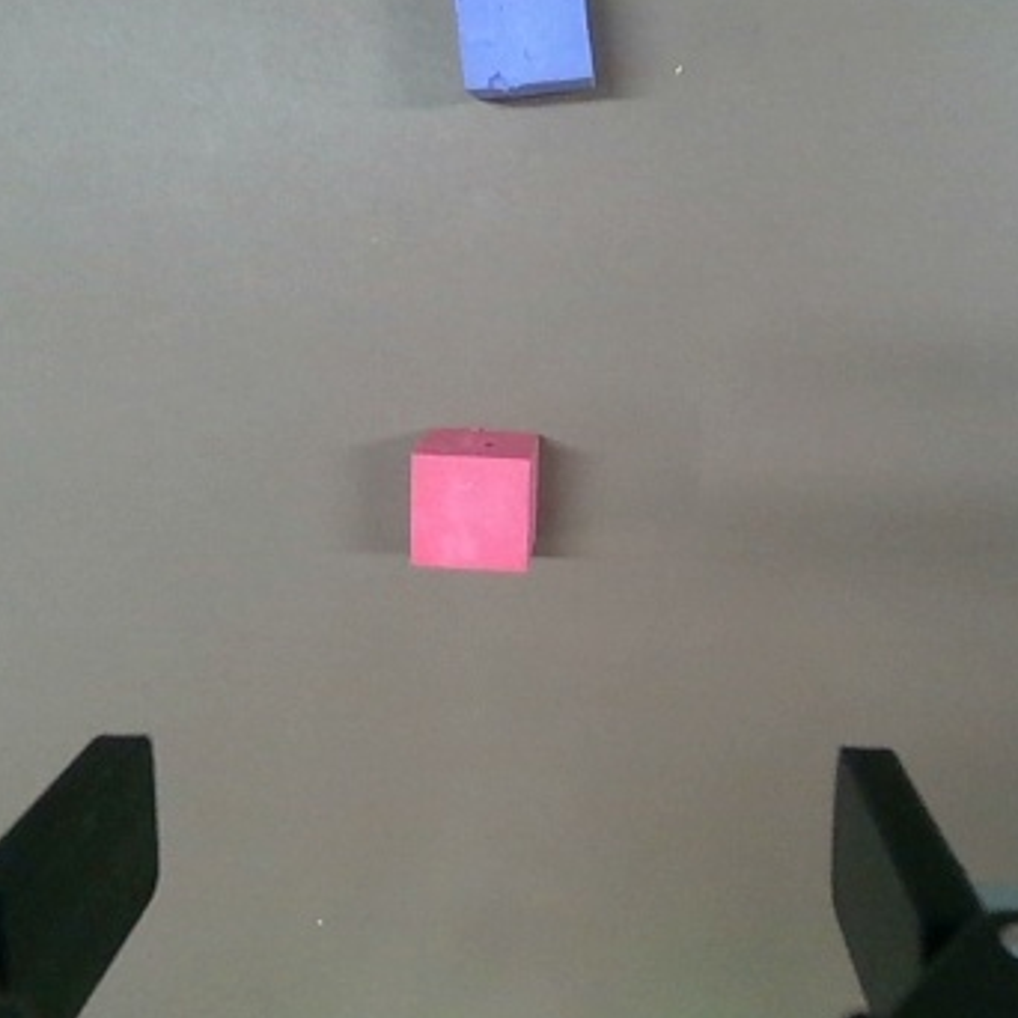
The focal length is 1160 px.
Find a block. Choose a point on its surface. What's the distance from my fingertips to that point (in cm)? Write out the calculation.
Where the fingertips would meet: pixel (496, 812), depth ≈ 16.4 cm
Block: pixel (477, 474), depth ≈ 57.4 cm
Forward = object depth - fingertip depth = 57.4 - 16.4 = 41.0 cm
Right of the fingertips ≈ -3.5 cm
Down from the fingertips ≈ -1.3 cm
Straight-line distance = √(forward² + right² + down²) = √(41.0² + (-3.5)² + (-1.3)²) = 41.2 cm
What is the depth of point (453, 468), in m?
0.57
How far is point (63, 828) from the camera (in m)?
0.12
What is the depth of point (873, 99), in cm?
59.6
